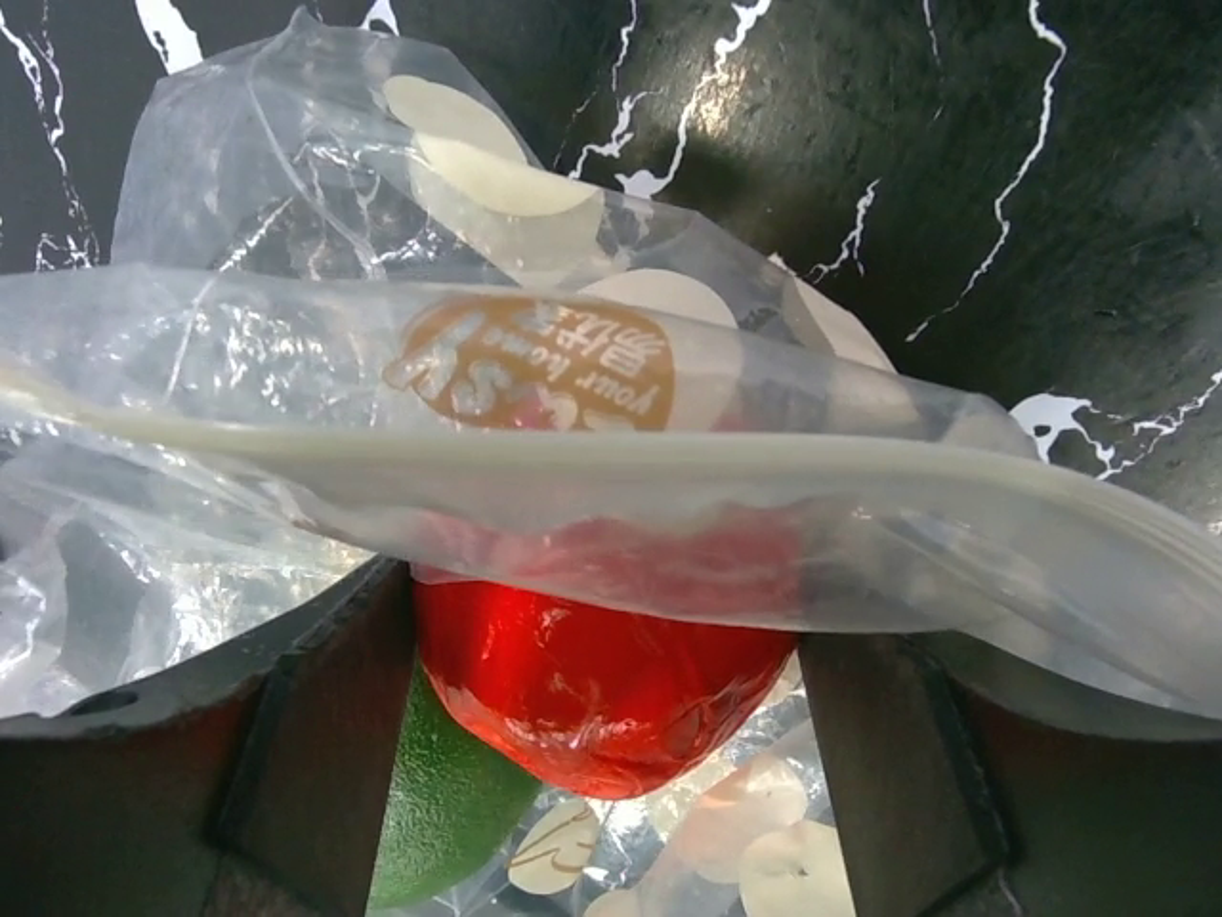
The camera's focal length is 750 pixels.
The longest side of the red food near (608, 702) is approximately 2.1 in.
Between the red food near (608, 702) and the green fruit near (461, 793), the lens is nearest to the red food.
